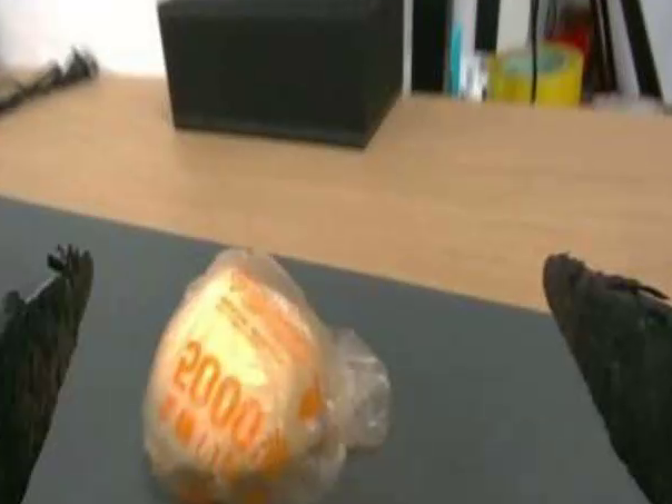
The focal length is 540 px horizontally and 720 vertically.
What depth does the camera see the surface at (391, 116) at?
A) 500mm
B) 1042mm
A)
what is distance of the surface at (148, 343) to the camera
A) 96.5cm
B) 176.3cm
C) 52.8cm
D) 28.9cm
D)
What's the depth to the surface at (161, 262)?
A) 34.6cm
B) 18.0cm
A)
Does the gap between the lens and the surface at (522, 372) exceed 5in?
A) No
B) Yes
B)
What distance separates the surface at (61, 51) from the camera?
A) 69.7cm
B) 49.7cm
A)
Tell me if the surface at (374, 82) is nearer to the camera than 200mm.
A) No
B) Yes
A)
